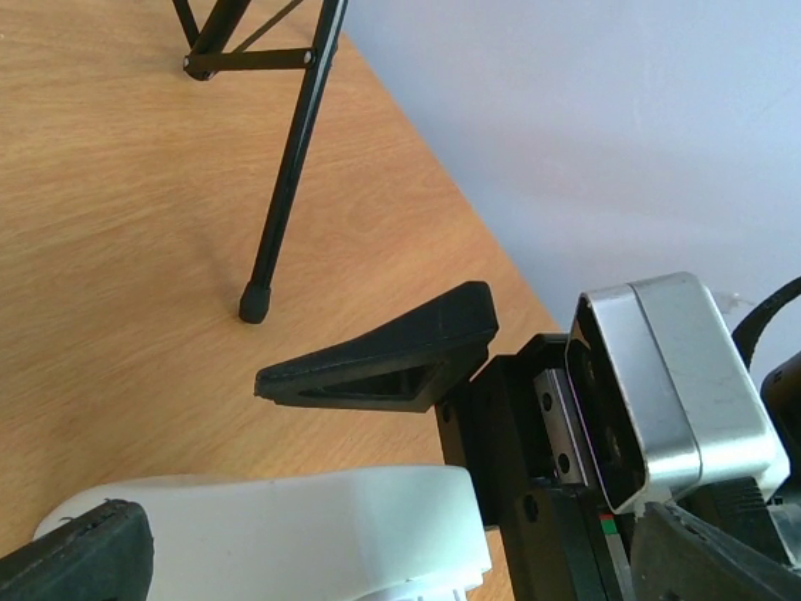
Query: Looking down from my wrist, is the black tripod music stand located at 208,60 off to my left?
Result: Yep.
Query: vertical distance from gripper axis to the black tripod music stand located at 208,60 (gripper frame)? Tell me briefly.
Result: Should be 0.078 meters up.
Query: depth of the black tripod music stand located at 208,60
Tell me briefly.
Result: Around 0.392 meters.
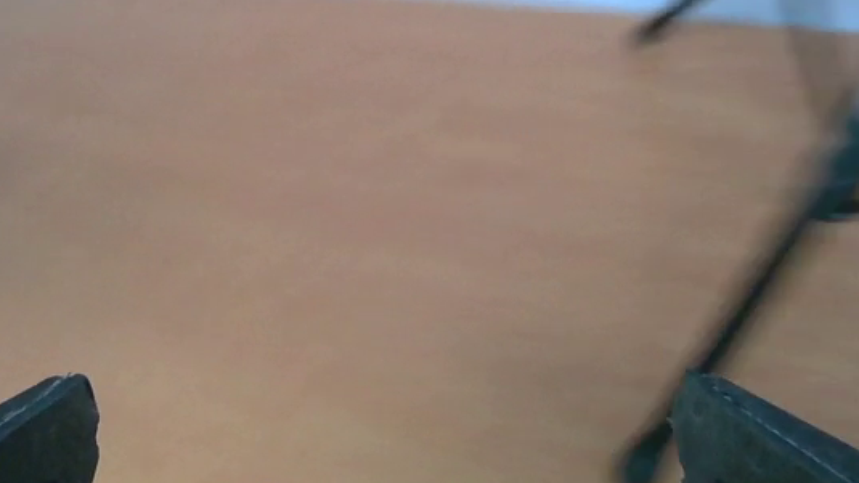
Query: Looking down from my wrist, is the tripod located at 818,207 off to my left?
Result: Nope.
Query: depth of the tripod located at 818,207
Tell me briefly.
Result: Around 0.233 meters.
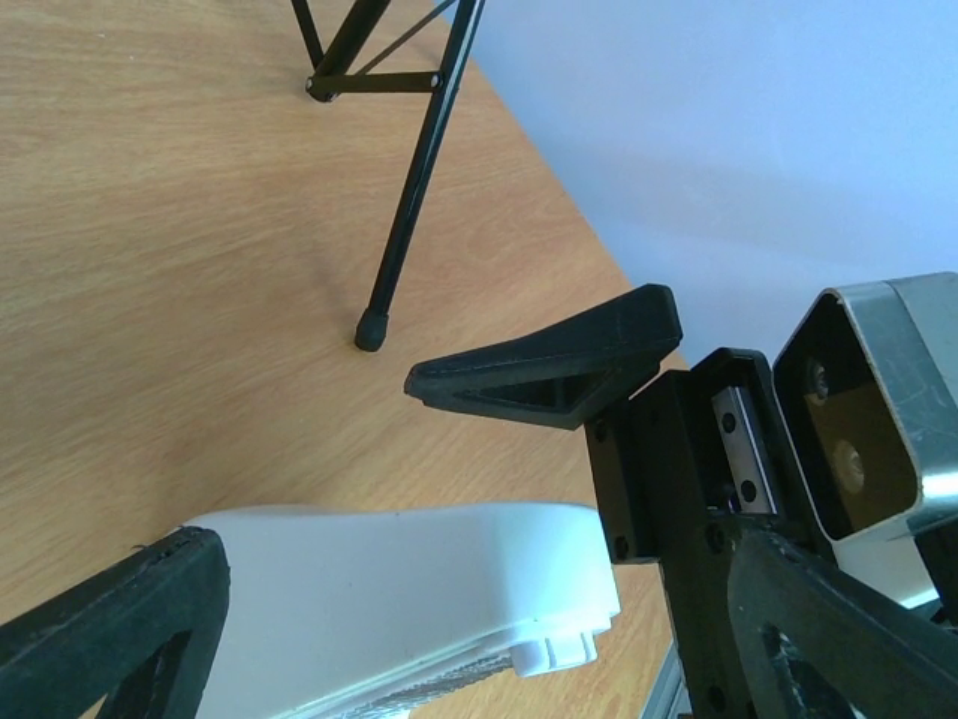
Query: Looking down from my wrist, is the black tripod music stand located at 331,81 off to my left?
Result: Yep.
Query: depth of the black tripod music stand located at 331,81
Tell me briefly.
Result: Around 0.407 meters.
